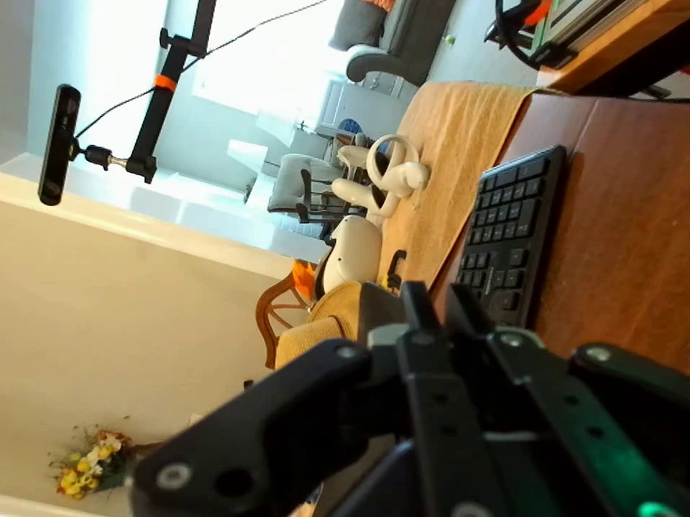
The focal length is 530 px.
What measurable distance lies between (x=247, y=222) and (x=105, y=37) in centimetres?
104.3

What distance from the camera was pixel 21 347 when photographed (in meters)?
2.295

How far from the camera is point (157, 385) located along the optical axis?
243.1cm

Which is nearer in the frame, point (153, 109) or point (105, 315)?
point (153, 109)

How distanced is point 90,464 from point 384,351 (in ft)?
8.997

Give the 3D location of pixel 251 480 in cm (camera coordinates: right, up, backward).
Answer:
(-1.5, -3.6, -8.6)

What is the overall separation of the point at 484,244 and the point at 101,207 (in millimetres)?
1851

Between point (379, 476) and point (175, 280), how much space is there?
2.195m

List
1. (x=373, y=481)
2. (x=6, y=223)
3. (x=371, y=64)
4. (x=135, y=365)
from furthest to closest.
(x=371, y=64)
(x=135, y=365)
(x=6, y=223)
(x=373, y=481)

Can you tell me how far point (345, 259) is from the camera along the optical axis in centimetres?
94.2

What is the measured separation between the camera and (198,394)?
2.469 m

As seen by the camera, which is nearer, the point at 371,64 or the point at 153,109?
the point at 153,109

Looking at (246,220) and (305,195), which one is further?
(305,195)

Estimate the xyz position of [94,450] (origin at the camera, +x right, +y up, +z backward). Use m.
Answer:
(-1.173, -0.901, -2.455)

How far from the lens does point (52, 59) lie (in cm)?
225.0

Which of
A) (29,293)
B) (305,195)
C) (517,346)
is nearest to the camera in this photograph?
(517,346)

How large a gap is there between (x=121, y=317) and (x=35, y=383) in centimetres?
58.5

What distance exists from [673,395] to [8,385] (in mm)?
2854

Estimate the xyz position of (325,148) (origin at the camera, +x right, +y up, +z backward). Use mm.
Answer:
(-169, 975, -4663)

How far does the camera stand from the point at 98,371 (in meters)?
2.380

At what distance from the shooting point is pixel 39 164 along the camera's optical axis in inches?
85.88

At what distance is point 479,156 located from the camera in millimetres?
636

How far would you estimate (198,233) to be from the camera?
2080mm
